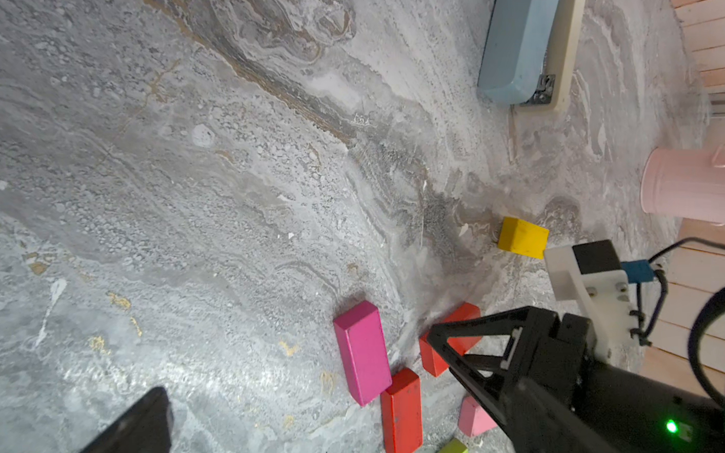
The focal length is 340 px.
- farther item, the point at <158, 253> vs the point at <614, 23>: point at <614, 23>
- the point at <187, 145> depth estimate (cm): 15.7
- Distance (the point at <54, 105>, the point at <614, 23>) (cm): 49.3
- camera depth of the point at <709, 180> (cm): 44.9
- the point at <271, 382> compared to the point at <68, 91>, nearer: point at <68, 91>
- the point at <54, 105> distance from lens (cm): 12.6
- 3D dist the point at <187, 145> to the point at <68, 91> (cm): 4.8
